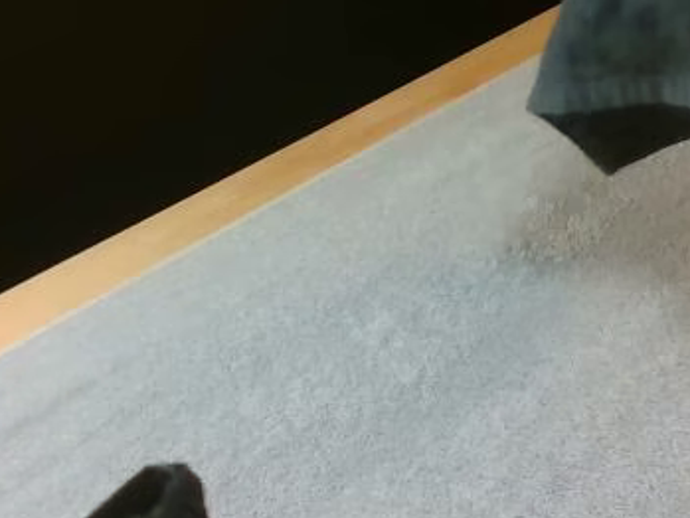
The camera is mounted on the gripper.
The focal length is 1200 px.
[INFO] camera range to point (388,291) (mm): 645
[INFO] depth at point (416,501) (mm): 523
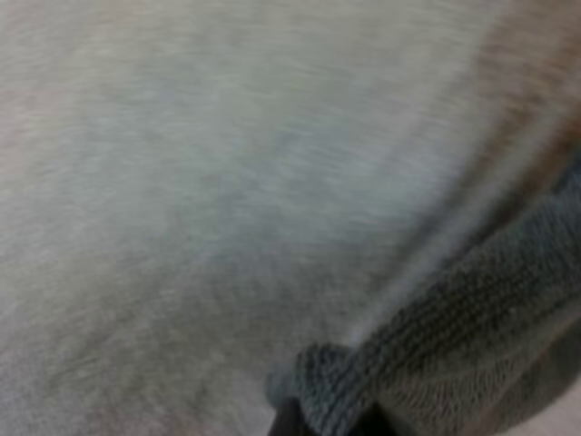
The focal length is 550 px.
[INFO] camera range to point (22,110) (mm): 295
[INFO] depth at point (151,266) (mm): 298
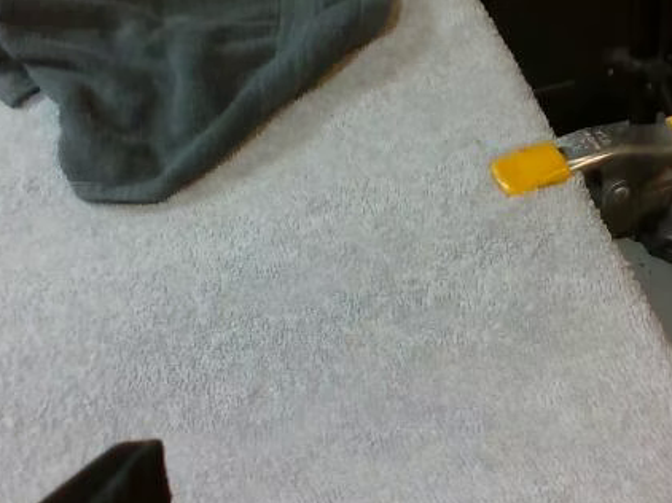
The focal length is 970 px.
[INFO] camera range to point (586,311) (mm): 376
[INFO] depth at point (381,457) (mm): 349
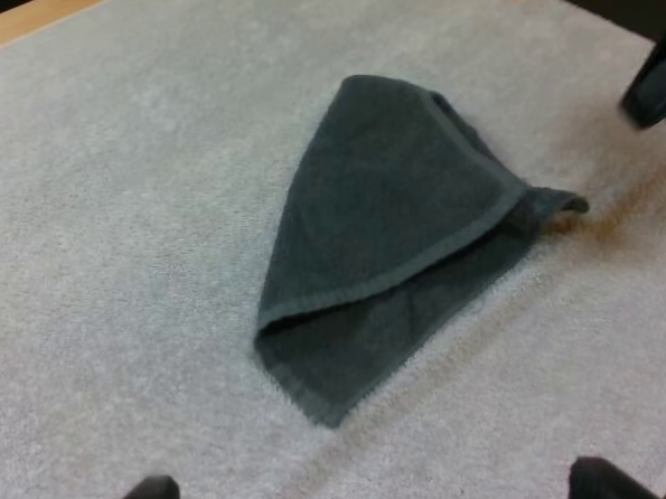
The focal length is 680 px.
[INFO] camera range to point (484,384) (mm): 374
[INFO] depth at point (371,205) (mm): 446
